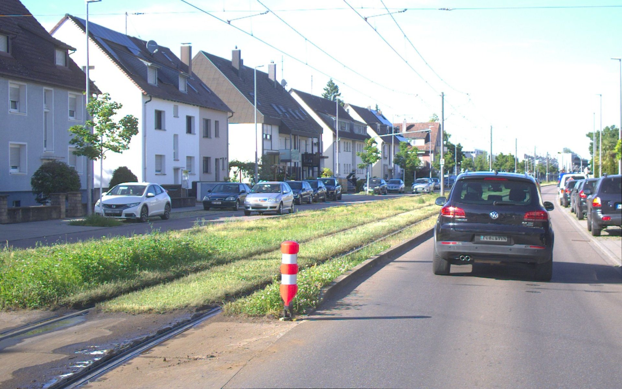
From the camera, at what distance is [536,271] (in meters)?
16.8

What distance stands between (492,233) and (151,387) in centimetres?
906

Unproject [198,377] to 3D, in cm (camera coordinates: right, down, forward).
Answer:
(-84, 141, 844)

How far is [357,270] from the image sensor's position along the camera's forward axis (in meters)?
16.7

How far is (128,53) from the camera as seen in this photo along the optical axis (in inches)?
2797

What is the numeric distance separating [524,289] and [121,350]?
7815 millimetres

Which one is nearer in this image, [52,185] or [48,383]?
[48,383]

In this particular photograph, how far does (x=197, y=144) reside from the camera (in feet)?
253

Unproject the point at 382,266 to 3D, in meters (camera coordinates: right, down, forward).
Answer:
(1.24, 1.28, 18.77)

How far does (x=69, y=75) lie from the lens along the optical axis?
5708 centimetres

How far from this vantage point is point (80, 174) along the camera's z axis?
1947 inches

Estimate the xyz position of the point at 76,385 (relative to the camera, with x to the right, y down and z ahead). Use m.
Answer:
(-1.70, 1.41, 8.13)

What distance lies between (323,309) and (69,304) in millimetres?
2842

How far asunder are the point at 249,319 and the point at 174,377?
3.23 meters

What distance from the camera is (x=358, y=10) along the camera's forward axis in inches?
1130

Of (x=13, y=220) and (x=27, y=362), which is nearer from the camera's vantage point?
(x=27, y=362)

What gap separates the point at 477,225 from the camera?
16387mm

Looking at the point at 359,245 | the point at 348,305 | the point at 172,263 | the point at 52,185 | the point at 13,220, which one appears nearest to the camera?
the point at 348,305

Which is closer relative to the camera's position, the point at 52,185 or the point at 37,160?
the point at 52,185

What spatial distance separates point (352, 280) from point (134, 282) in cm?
295

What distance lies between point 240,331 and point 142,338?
1085 millimetres

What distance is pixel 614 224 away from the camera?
29.6 meters

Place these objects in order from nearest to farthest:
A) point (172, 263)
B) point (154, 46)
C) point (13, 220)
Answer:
point (172, 263) < point (13, 220) < point (154, 46)
